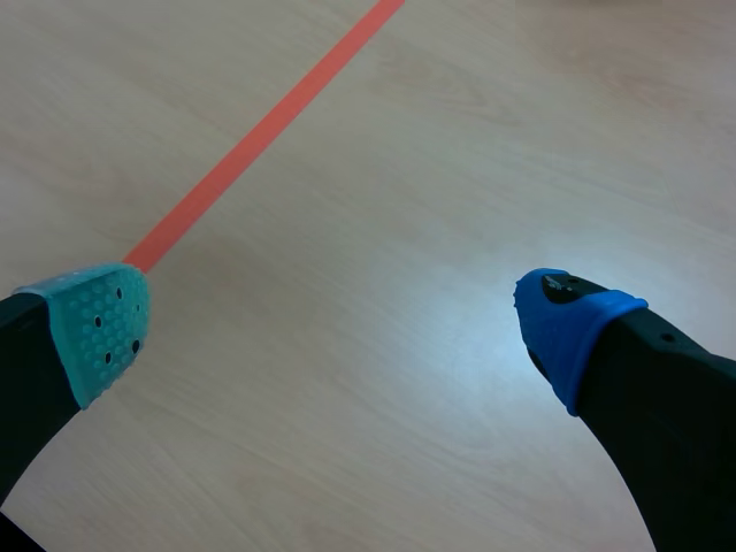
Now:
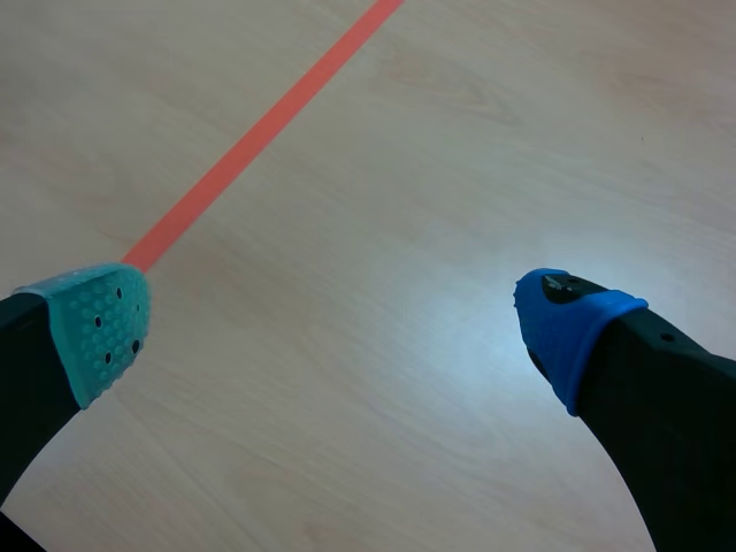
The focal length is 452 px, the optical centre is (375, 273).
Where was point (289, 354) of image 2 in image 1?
[289, 355]
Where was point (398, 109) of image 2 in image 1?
[398, 111]
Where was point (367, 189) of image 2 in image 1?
[367, 190]
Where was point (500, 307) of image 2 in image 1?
[500, 308]
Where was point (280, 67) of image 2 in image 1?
[280, 68]
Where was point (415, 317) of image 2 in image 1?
[415, 319]
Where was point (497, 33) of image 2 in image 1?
[497, 35]
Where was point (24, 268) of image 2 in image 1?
[25, 269]
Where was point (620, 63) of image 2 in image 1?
[619, 65]
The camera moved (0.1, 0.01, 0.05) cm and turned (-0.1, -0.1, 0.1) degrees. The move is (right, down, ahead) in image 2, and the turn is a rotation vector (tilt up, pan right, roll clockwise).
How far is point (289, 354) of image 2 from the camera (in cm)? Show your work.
Match in image 1: (289, 355)
Lens distortion: small
Without the rotation = (289, 355) rotated by (0.1, 0.1, -0.1) degrees = (290, 354)
Parallax in x = 290 - 289 = 1 px, too small to triangulate
Depth by eye ≈ 28.5 cm
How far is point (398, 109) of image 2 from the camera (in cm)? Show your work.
Match in image 1: (398, 111)
Lens distortion: small
Without the rotation = (398, 111) rotated by (0.1, 0.1, -0.1) degrees = (399, 110)
Parallax in x = 399 - 398 = 1 px, too small to triangulate
Depth by eye ≈ 37.2 cm
